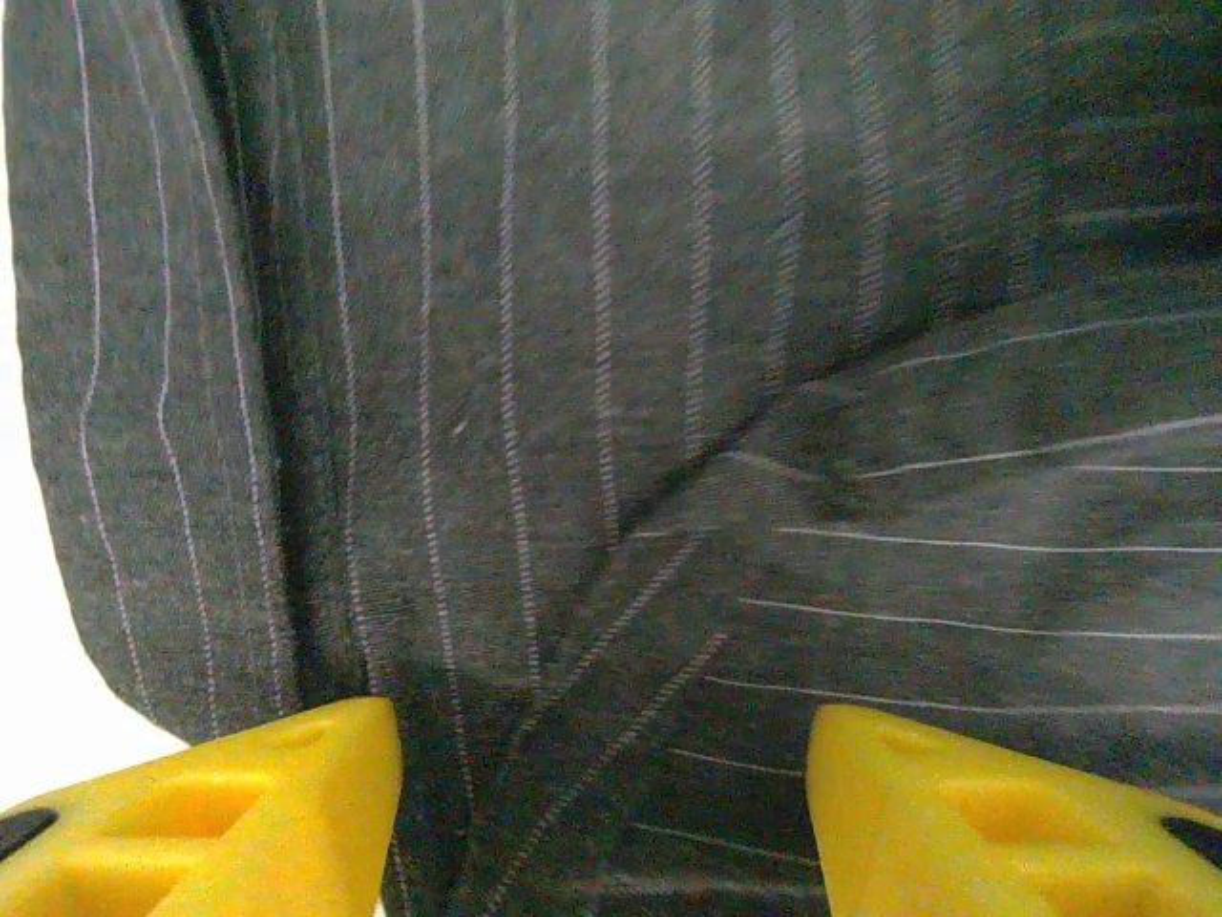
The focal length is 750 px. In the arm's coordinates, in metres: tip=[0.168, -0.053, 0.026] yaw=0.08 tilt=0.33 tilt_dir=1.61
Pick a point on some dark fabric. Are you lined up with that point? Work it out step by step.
Dark fabric: at (621, 383)
Going straight down, the gripper lands at: (604, 722)
Gap right in the image ≈ 0.003 m
Gap up in the image ≈ 0.045 m
Image right, in the arm's axes = (cos(yaw), sin(yaw)) = (cos(0.08), sin(0.08)) = (0.997, 0.080)
Image up, in the arm's axes = (-sin(yaw), cos(yaw)) = (-0.080, 0.997)
Move = gap right × image right + gap up × image up = 0.003 × (0.997, 0.080) + 0.045 × (-0.080, 0.997) = (-0.001, 0.045) m
Goal = tip + move = (0.168, -0.053) + (-0.001, 0.045) = (0.167, -0.008) m
Length of the move = √((-0.001)² + 0.045²) = 0.045 m
Lined up (within 0.02 m)? 0.045 ≥ 0.02, so no
